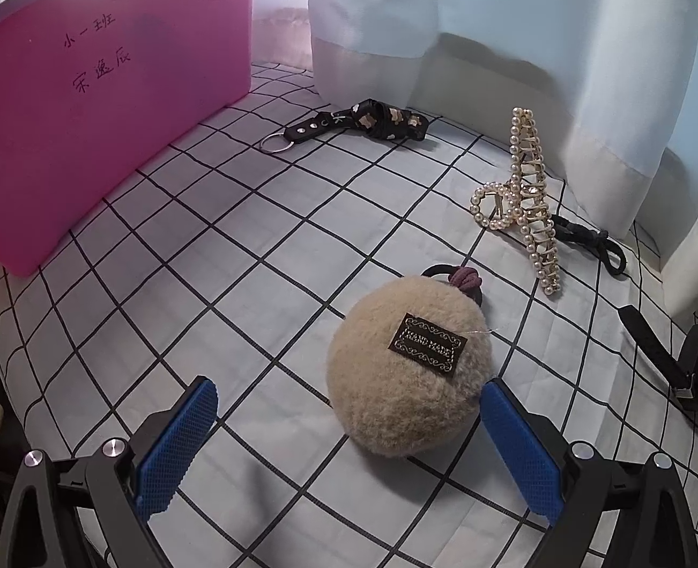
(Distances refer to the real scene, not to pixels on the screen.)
Operator: distance the spot at pixel (x=370, y=145) and the spot at pixel (x=422, y=400)
Round it. Reply in plain English.
Robot: Roughly 8 inches.
Operator: how far is the spot at pixel (x=214, y=482) from the spot at pixel (x=476, y=97) in real life
Round it. Reply in plain English.
Robot: Around 14 inches, point to point.
Operator: Tell me how far it is between the spot at pixel (x=593, y=265) and the spot at pixel (x=91, y=293). Round it. Reply in plain English.
Robot: Roughly 14 inches in a straight line.
Operator: Guess how far the spot at pixel (x=410, y=120) is from the lens. Round it. Reply in plain English.
Robot: I'd say 10 inches.
Operator: Is distance camera to the spot at pixel (x=214, y=482) smaller than 3 inches?
Robot: no
Operator: Is it the spot at pixel (x=422, y=400) or the spot at pixel (x=476, y=97) that's farther from the camera? Reply in plain English.
Robot: I think the spot at pixel (x=476, y=97).
